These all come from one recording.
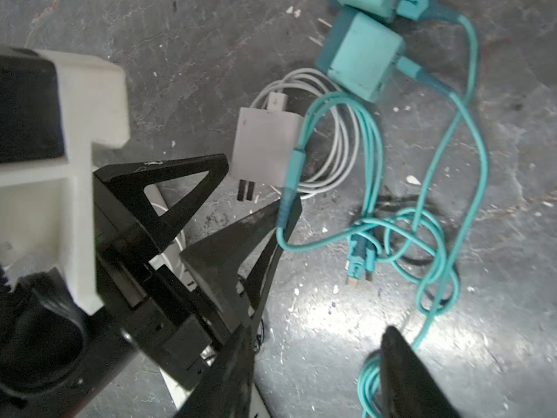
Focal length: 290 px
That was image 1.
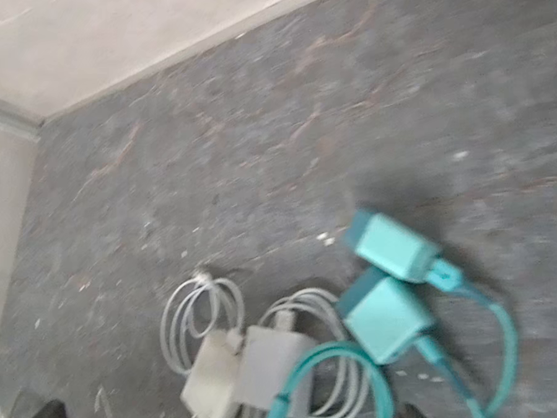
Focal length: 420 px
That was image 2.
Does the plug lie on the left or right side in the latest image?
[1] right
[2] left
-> 1
